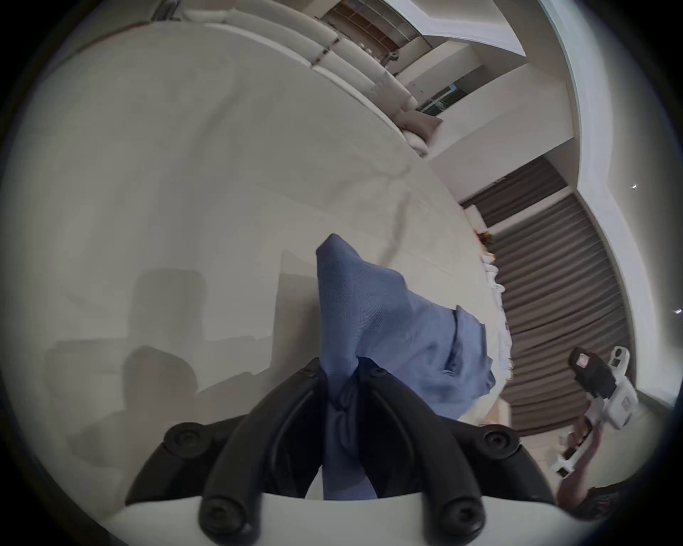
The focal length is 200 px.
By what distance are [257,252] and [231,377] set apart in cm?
8.3

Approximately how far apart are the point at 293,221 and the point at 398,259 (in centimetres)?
15.3

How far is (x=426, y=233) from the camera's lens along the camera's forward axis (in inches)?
15.30

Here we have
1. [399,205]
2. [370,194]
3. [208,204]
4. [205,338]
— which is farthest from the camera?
[399,205]

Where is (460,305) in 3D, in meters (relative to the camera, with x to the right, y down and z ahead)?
(0.258, 0.068, 0.389)

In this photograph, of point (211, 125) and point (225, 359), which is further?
point (211, 125)

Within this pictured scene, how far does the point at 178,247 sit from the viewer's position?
3.73 inches

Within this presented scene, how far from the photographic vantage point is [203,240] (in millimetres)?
107

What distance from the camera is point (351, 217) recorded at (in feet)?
0.730

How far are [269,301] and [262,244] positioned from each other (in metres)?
0.041

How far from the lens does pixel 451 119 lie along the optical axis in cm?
150.3

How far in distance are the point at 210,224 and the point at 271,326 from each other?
79 mm

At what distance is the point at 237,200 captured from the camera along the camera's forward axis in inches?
5.23

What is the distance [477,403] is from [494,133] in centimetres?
221.1

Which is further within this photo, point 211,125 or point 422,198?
point 422,198

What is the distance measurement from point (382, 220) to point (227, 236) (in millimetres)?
207

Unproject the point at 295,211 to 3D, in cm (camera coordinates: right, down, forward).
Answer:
(-4.0, -5.5, 16.9)

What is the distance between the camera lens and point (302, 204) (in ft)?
0.582

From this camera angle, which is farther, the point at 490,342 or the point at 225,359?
the point at 490,342

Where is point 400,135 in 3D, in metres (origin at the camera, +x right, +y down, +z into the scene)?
(0.568, -1.342, 1.599)

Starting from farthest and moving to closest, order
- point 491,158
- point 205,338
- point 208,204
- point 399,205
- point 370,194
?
point 491,158 → point 399,205 → point 370,194 → point 208,204 → point 205,338

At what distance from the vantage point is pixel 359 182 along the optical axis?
270mm

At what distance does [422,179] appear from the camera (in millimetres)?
618
